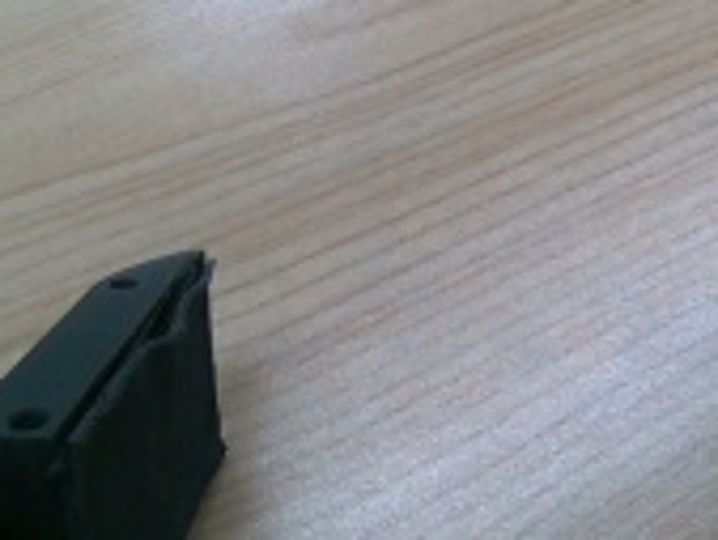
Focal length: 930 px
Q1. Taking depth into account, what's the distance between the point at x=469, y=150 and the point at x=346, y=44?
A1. 2.6 centimeters.

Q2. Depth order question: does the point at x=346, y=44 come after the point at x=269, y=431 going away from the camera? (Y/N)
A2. Y.

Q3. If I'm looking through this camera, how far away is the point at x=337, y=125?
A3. 12.8 centimeters.

